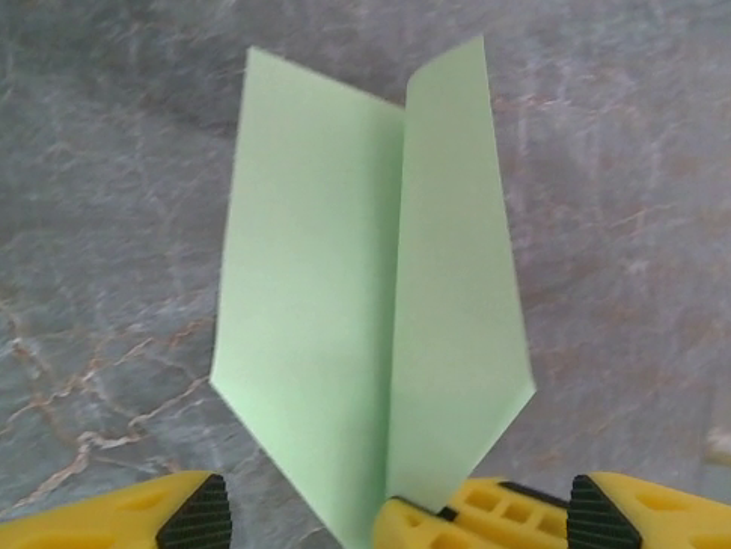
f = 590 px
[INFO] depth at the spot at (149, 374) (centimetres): 15.4
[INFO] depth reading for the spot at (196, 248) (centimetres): 15.9
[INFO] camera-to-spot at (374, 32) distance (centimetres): 19.4
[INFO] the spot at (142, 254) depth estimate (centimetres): 15.0
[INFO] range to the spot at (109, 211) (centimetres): 14.3
